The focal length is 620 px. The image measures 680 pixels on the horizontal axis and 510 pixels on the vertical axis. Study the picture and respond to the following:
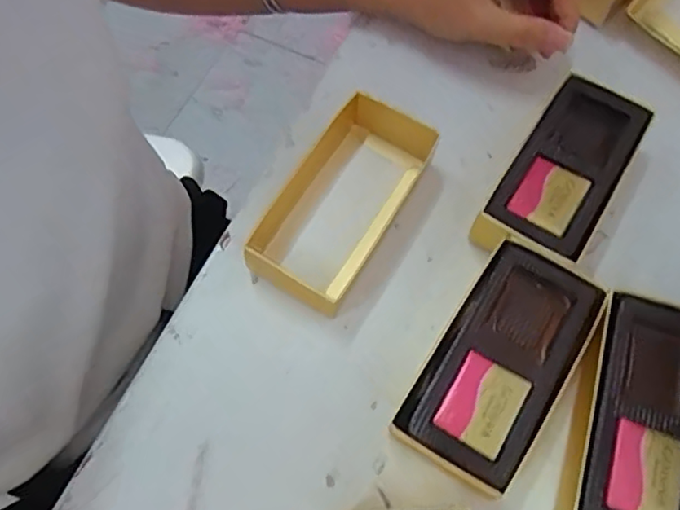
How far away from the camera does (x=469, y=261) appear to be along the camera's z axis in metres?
0.348

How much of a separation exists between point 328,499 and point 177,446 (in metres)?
0.077

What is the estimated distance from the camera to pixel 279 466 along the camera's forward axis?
0.299 metres

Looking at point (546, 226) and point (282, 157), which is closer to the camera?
point (546, 226)

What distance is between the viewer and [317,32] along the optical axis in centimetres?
134.6

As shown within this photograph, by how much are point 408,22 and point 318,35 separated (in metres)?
1.008

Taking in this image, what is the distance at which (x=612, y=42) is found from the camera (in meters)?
0.412

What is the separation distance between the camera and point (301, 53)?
4.414 ft

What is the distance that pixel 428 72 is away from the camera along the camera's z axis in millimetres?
400

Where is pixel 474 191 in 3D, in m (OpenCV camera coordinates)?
(0.078, -0.037, 0.360)

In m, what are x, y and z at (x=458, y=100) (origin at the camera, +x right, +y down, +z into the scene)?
(0.074, -0.097, 0.391)

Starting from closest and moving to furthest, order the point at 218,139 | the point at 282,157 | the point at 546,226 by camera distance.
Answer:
1. the point at 546,226
2. the point at 282,157
3. the point at 218,139

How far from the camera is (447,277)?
0.343m

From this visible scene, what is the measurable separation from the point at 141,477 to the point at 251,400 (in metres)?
0.062

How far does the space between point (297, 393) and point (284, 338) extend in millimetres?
29

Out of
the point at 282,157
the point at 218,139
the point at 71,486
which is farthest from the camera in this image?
the point at 218,139

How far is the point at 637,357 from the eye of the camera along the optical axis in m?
0.297

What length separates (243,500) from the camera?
0.294 metres

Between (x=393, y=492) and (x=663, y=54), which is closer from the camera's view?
(x=393, y=492)

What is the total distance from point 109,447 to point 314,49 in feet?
3.853

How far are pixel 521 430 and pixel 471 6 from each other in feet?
0.802

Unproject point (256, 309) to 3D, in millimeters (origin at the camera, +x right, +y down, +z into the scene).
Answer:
(-44, 29, 328)
